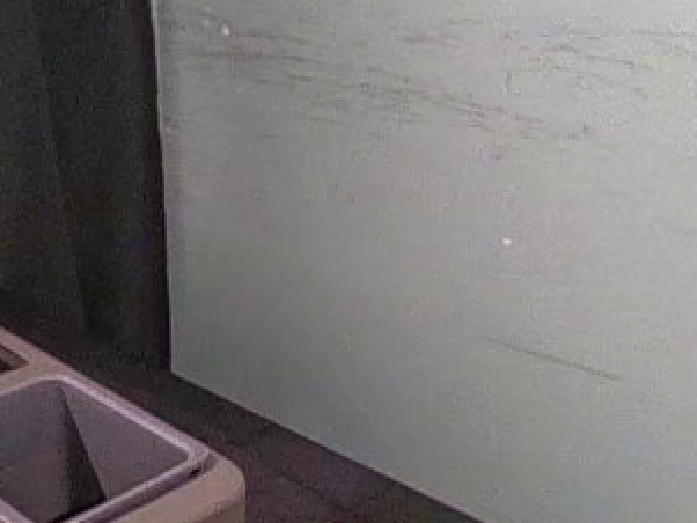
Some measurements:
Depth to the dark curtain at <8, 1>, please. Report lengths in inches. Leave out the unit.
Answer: 34.4
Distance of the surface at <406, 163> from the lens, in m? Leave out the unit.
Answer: 0.810
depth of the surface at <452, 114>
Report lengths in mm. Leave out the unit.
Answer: 771
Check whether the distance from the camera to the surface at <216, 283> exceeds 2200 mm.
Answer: No.
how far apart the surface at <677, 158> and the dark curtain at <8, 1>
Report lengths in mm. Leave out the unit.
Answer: 630
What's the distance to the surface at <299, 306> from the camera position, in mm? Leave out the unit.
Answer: 934
